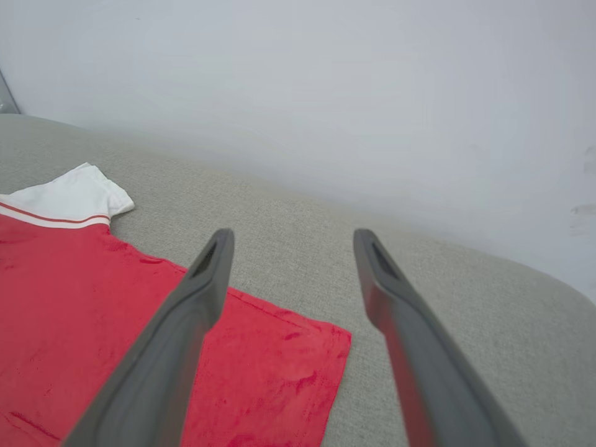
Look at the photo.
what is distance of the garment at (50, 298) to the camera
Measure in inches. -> Approx. 10.5 in.
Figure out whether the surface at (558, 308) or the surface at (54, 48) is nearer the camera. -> The surface at (558, 308).
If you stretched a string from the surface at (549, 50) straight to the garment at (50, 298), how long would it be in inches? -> Approx. 25.1 in.
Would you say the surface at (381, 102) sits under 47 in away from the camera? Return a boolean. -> True
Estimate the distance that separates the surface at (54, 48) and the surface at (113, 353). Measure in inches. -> Approx. 31.4 in.
